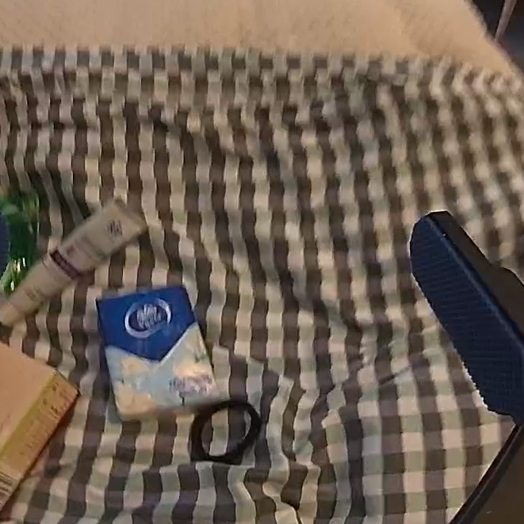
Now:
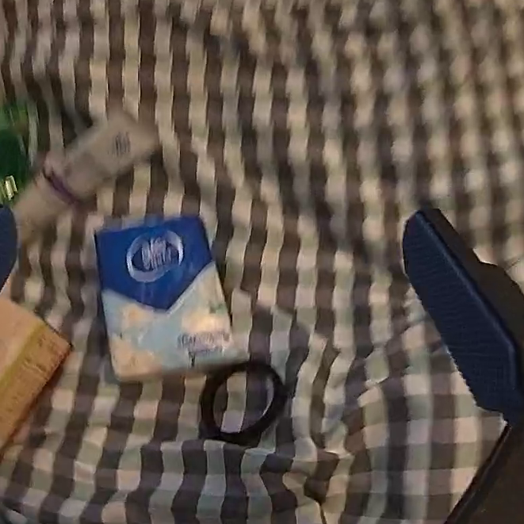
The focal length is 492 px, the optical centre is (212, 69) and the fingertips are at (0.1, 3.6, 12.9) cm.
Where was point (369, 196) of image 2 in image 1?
[325, 265]
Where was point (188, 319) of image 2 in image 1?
[177, 367]
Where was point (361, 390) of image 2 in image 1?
[324, 416]
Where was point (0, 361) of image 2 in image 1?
[20, 405]
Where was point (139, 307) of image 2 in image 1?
[136, 359]
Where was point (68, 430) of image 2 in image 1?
[79, 462]
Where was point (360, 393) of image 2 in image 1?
[322, 419]
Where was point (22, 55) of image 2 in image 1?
[24, 150]
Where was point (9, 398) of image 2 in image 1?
[28, 436]
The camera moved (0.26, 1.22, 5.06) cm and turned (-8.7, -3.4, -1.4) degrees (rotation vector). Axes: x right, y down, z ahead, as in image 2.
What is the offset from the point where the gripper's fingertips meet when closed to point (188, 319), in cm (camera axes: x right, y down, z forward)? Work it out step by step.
Match in image 1: (177, 367)
Lens distortion: too large to triangulate
Depth: about 18.3 cm
Right of the camera: about -1.0 cm
Down from the camera: about 10.3 cm
Offset = (right, down, depth) - fingertips = (-1.0, 10.3, 18.3) - (0.1, 3.6, 12.9) = (-1.1, 6.7, 5.4) cm
Between the fingers? no
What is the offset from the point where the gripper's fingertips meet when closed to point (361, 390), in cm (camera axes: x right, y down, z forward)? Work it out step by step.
Match in image 1: (324, 416)
Lens distortion: too large to triangulate
Depth: about 15.6 cm
Right of the camera: about 5.9 cm
Down from the camera: about 12.6 cm
Offset = (right, down, depth) - fingertips = (5.9, 12.6, 15.6) - (0.1, 3.6, 12.9) = (5.8, 9.0, 2.7) cm
Between the fingers? no
